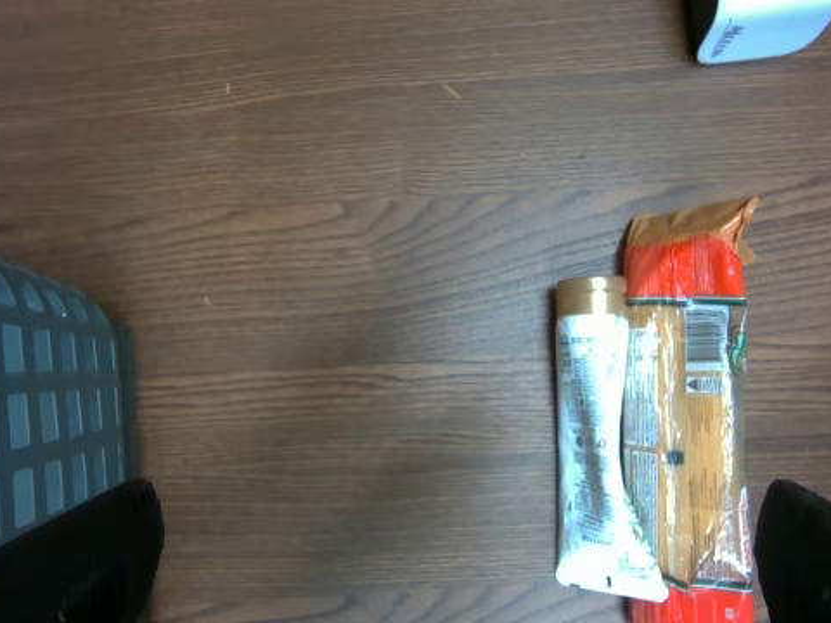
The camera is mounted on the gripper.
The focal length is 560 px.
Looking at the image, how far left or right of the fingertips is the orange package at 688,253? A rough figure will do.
right: 0.16 metres
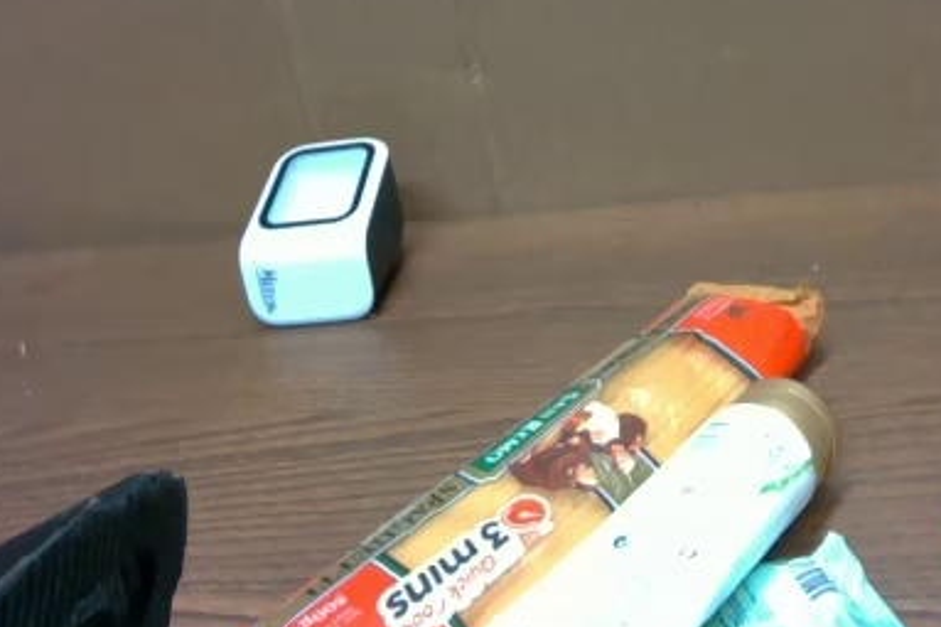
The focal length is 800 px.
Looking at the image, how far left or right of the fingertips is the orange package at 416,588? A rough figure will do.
left: 0.05 metres
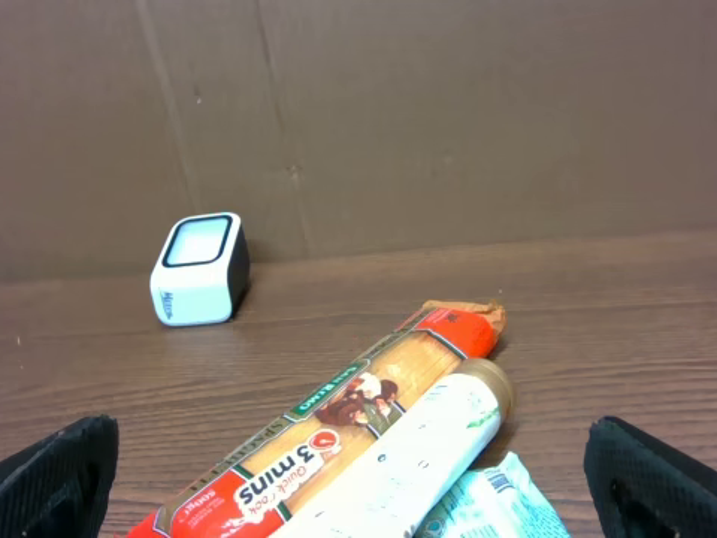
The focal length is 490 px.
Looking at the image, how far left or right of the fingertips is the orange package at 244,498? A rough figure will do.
left: 0.06 metres
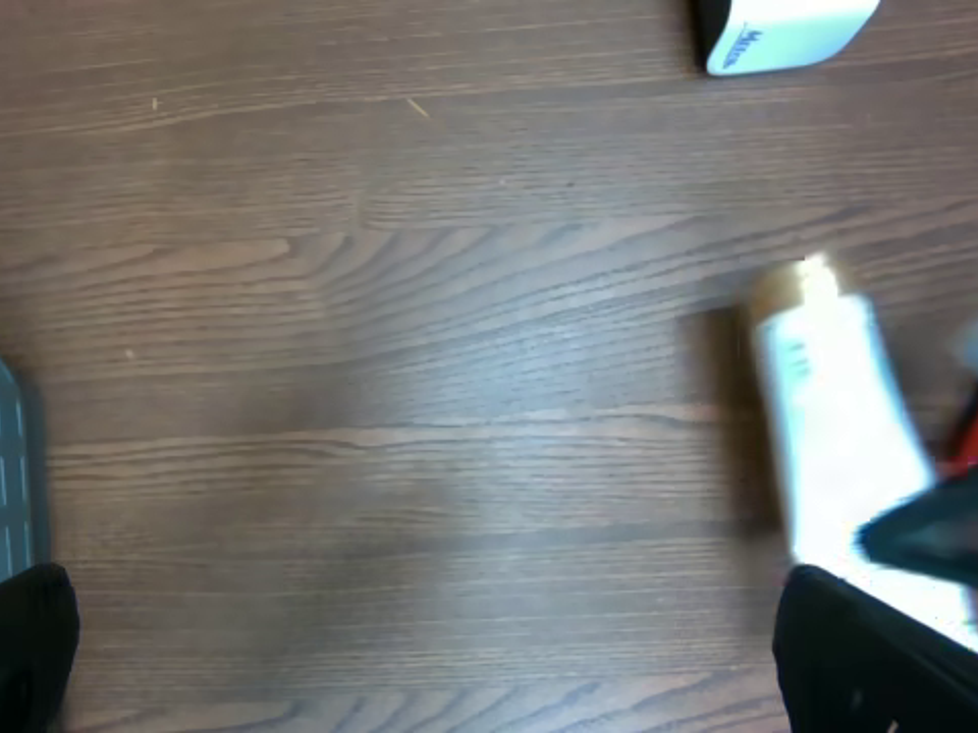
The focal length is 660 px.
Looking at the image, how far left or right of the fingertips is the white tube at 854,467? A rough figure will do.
right: 0.22 metres
